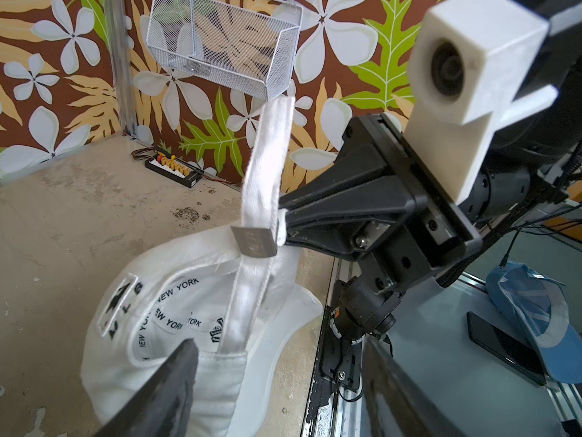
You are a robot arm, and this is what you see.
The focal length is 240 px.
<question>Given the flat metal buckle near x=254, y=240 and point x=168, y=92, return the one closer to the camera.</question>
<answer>flat metal buckle near x=254, y=240</answer>
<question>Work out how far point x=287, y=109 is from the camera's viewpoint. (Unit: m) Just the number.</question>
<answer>0.111</answer>
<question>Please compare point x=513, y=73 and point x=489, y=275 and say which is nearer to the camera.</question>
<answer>point x=513, y=73</answer>
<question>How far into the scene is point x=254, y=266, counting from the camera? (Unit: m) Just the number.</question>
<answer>0.120</answer>
